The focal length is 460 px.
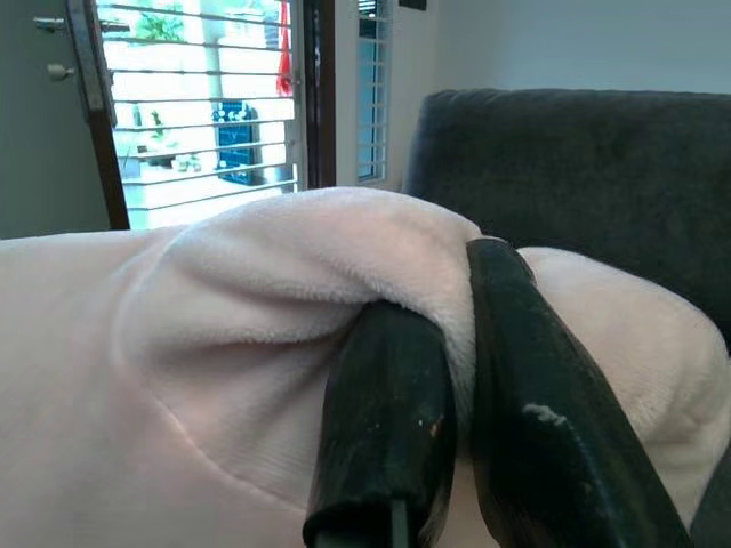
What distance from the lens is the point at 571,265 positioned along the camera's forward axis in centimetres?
9.1

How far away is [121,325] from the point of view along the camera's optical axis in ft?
0.304

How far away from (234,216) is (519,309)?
5.3 centimetres

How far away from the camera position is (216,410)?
82 mm

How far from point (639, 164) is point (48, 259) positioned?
474 millimetres

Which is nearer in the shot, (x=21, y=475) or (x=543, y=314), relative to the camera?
(x=543, y=314)

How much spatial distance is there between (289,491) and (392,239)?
0.158 ft

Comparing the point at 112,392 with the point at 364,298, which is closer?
the point at 364,298

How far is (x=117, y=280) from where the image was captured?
4.23 inches

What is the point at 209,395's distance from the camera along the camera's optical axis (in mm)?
83

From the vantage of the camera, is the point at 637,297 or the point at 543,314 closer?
the point at 543,314

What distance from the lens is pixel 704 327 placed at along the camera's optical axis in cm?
8.0

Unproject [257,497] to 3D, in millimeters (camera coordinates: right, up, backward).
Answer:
(-19, -41, -82)

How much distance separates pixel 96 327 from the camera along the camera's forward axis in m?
0.101

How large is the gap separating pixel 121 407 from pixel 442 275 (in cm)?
6.8

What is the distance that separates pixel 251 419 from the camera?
0.081 metres

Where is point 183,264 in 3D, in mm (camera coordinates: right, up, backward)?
(-34, 0, -87)

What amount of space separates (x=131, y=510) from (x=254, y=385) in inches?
1.47

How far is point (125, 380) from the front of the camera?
90 millimetres

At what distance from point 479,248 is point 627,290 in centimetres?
3.1

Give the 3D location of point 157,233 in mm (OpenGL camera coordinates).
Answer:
(-49, 8, -110)
